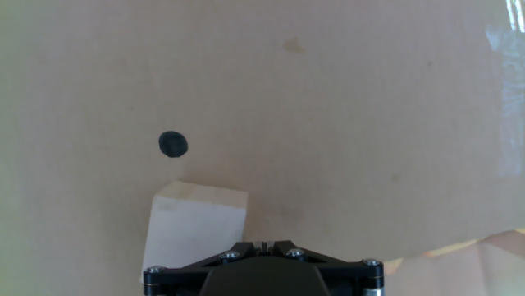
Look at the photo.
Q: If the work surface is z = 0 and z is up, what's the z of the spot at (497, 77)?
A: approx. 0.000 m
